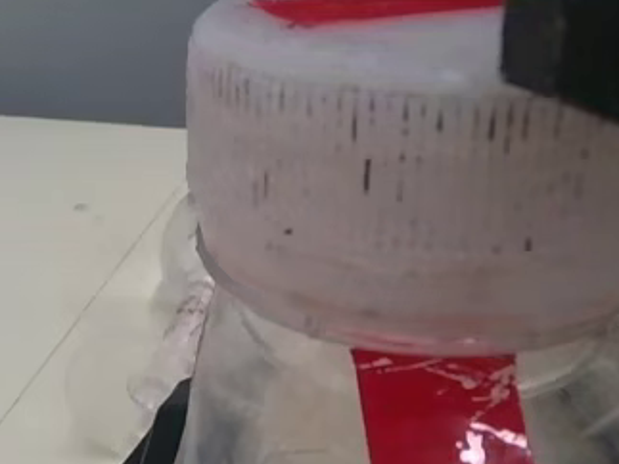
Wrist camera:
How far off is pixel column 62, row 374 from whoever took this picture?
About 37.7 centimeters.
How far off is pixel column 121, row 261 from whoever took this picture?
About 47.4 centimeters.
How far off is pixel column 52, row 461 from whoever took this picture?
About 32.6 centimeters.
